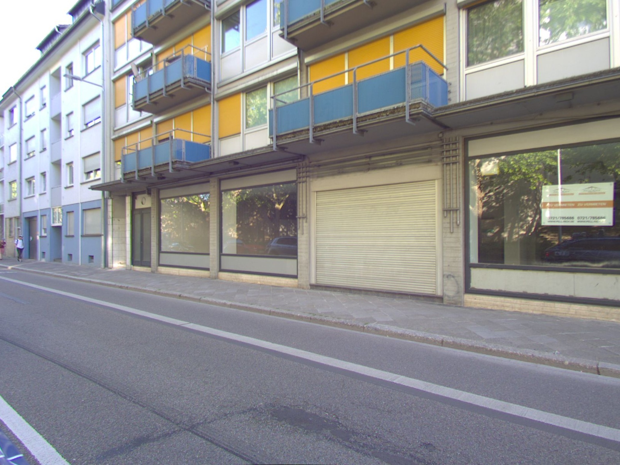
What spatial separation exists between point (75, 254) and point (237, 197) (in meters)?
12.6

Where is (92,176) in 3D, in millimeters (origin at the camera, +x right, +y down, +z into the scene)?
(-11427, -2851, 19718)

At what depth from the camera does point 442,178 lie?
27.2ft

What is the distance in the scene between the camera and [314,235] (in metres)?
10.4

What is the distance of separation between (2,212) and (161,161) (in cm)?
2861

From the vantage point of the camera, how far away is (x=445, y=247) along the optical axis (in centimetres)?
817

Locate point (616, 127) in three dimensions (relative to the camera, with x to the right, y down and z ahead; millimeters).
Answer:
(4976, -1665, 6556)

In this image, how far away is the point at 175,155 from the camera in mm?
12023

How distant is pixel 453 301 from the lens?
807 cm

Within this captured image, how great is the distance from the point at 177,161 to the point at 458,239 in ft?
28.3

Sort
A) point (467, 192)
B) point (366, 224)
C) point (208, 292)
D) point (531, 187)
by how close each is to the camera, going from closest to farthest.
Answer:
point (467, 192) < point (366, 224) < point (208, 292) < point (531, 187)

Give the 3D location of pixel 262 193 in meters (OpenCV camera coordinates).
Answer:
(-1.67, -1.34, 13.40)

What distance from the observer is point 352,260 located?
9.67 m

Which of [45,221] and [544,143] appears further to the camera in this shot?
[45,221]

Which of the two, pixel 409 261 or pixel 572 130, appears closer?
pixel 572 130

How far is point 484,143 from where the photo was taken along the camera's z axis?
7.81 m

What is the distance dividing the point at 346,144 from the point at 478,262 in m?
3.95

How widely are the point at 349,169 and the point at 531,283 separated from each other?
14.8ft

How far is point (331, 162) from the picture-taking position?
32.8 feet

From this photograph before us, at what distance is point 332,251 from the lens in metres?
10.1

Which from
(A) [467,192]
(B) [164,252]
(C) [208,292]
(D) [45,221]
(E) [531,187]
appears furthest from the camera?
(D) [45,221]

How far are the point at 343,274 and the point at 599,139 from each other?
5661 mm

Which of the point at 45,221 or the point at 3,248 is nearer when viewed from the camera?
the point at 45,221
